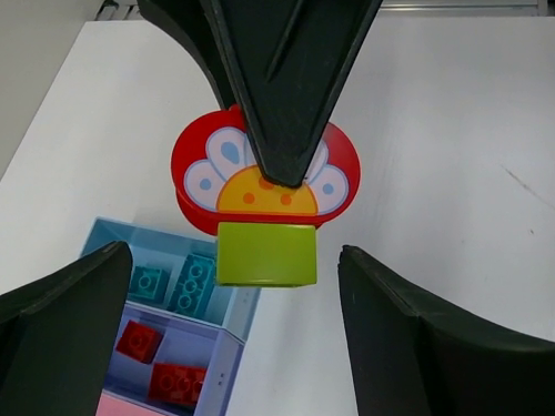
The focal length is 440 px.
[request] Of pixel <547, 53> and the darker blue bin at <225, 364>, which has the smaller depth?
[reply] the darker blue bin at <225, 364>
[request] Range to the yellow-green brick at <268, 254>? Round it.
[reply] 14 cm
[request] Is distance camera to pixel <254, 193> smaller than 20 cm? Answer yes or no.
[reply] yes
